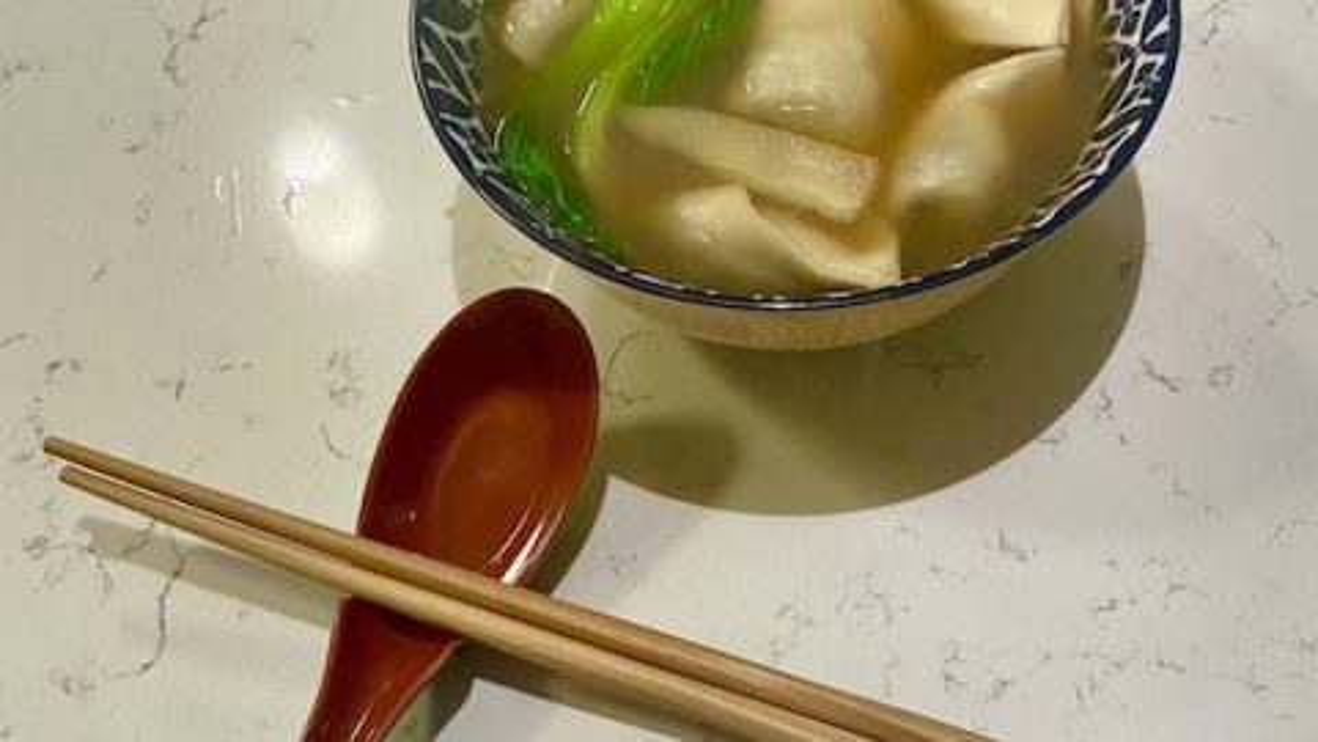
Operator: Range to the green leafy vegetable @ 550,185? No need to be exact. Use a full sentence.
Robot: The camera sees the green leafy vegetable @ 550,185 at a depth of 50 cm.
